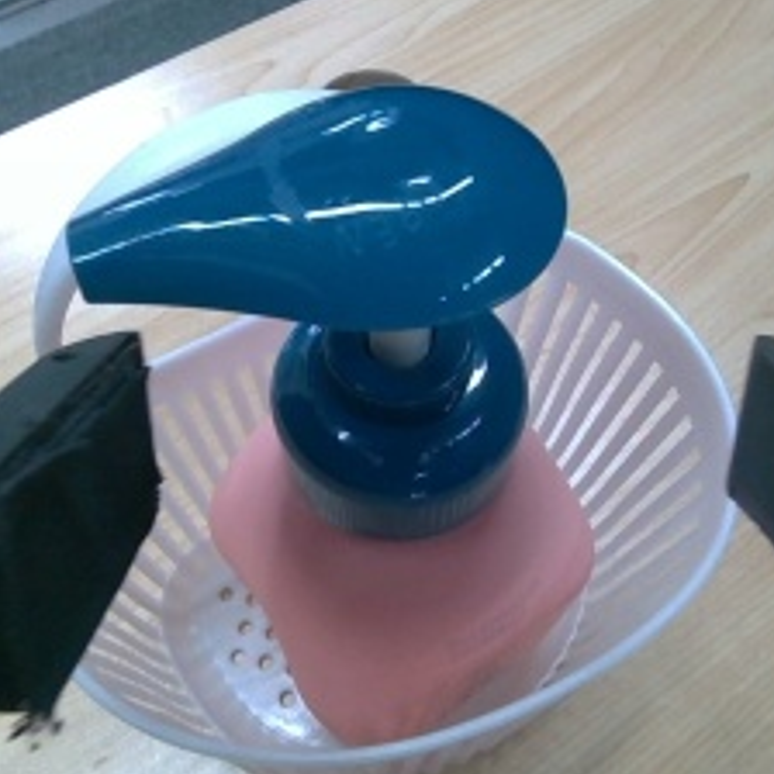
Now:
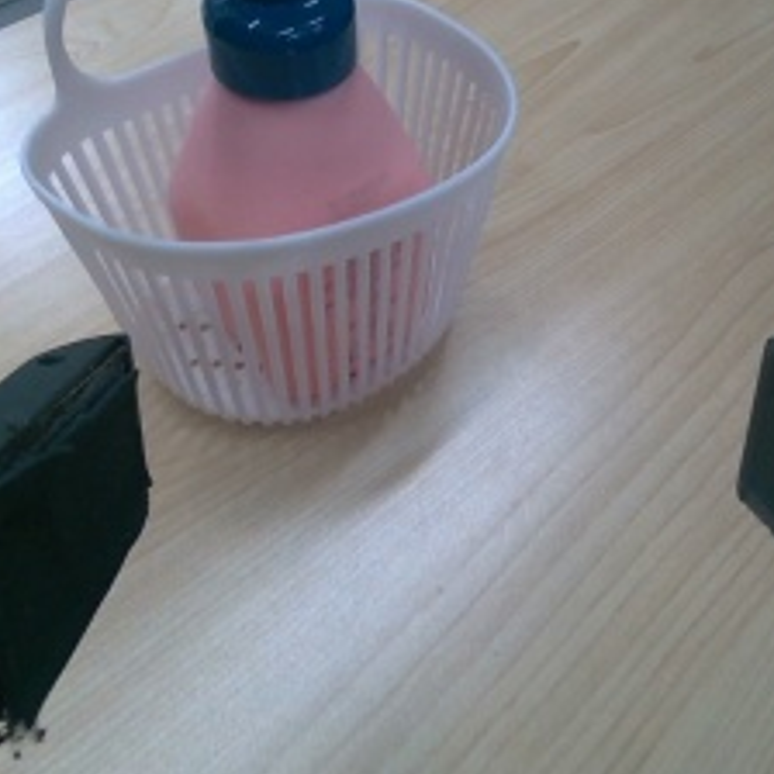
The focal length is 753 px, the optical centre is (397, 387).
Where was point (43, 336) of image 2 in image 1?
hidden
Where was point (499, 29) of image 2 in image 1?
[648, 149]
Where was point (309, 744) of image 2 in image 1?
out of view
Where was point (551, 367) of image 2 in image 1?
[709, 706]
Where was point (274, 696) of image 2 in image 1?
out of view
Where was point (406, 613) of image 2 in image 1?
out of view
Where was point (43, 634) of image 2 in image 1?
on the gripper
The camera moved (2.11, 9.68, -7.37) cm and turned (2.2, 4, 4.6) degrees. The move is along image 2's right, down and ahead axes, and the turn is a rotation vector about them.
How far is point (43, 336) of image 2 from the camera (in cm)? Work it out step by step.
Match in image 1: hidden, so can't triangulate
Estimated depth ≈ 28.5 cm
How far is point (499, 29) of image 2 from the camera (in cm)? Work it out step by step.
Match in image 1: (648, 149)
Lens distortion: small
Without the rotation = (648, 149) rotated by (-2.2, -4, -4.6) degrees = (570, 168)
Shift in y = 168 - 29 = 139 px
Pixels from centre = 168 - 387 = -219 px
Depth = (focal length * move down - pixels from centre * move ahead) / shift = (753 * 9.68 - (-219) * (-7.37)) / 139 = (7289.04 - 1614.03) / 139 = 5675.01 / 139 = 40.8 cm
